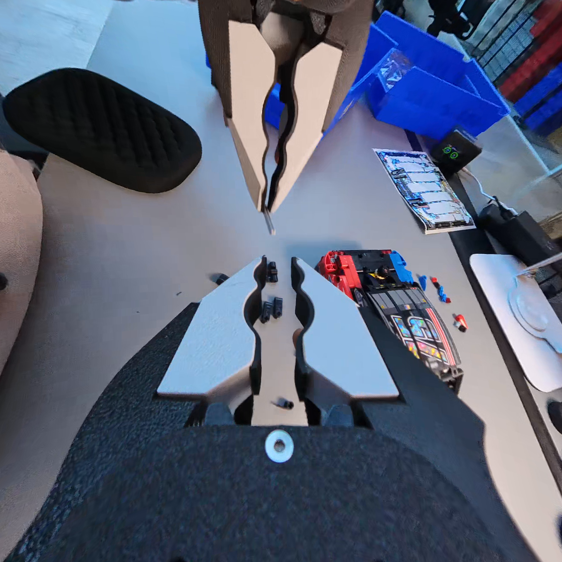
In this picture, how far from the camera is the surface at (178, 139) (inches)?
Around 11 inches.
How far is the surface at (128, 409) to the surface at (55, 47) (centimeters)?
The distance is about 197 centimeters.
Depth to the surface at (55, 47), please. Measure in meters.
Depth: 1.18 meters.
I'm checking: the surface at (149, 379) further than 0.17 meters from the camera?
no
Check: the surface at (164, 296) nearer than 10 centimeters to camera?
no
